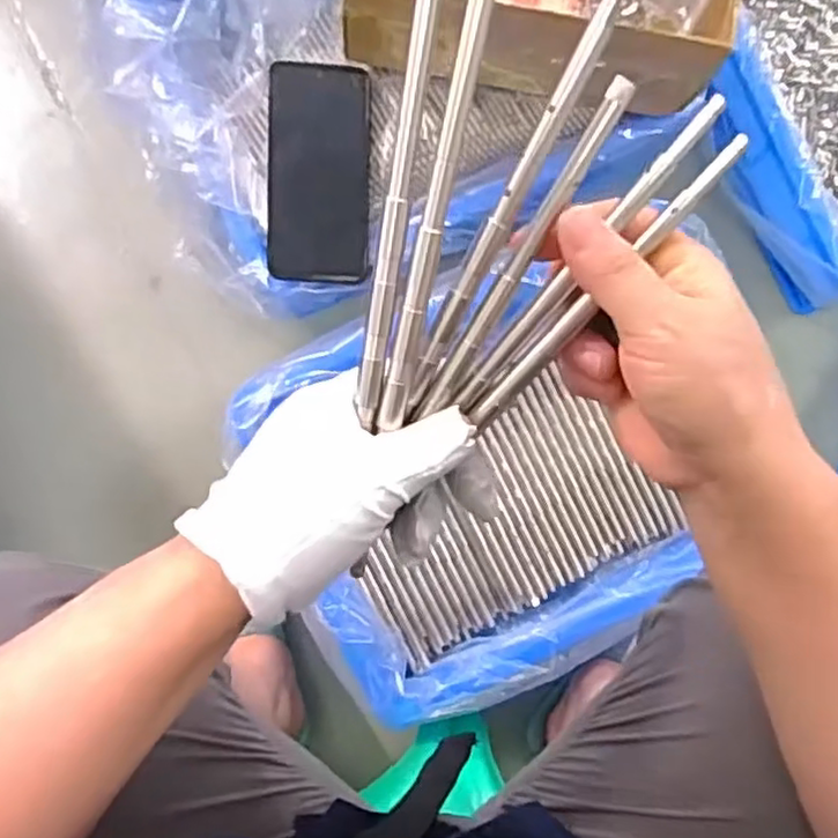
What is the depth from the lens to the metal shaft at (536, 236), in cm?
26.8
